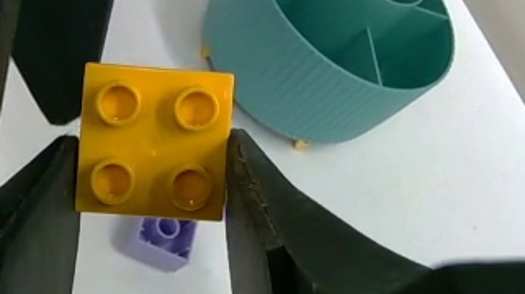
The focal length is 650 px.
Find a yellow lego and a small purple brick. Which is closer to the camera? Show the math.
Yellow lego: pixel (157, 124), depth: about 13.4 cm
Small purple brick: pixel (161, 240), depth: about 33.9 cm
Comparison: 13.4 < 33.9
Closer to the camera: yellow lego
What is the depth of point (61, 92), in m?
0.195
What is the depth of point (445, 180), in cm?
48.3
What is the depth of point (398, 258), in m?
0.078
